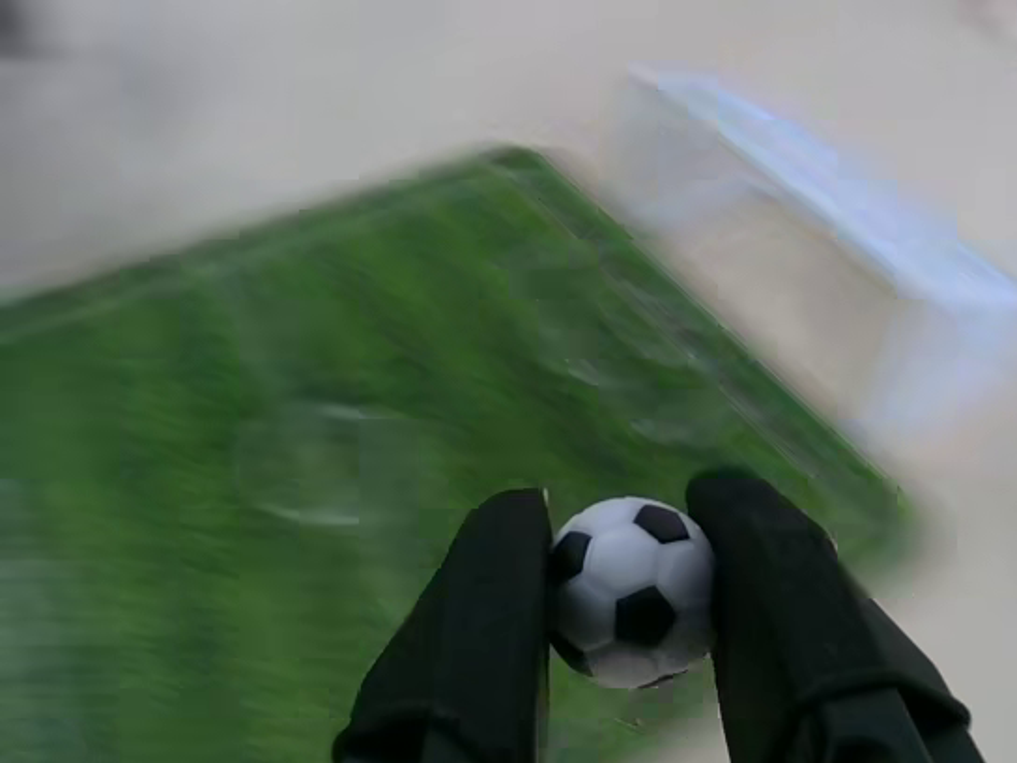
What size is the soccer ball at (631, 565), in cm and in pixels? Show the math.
Actual size ≈ 2.2 cm
Edge pixels: (631, 498), (631, 687)
Size in the image = 687 - 498 = 189 px
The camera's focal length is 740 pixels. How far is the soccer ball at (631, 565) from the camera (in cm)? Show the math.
Depth = focal length * actual size / size in the image = 740 * 2.2 / 189 = 8.6 cm
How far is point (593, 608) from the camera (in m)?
0.08
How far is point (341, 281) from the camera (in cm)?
23.2
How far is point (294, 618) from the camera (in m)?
0.17
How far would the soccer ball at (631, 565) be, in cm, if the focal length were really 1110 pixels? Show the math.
Depth = focal length * actual size / size in the image = 1110 * 2.2 / 189 = 12.9 cm
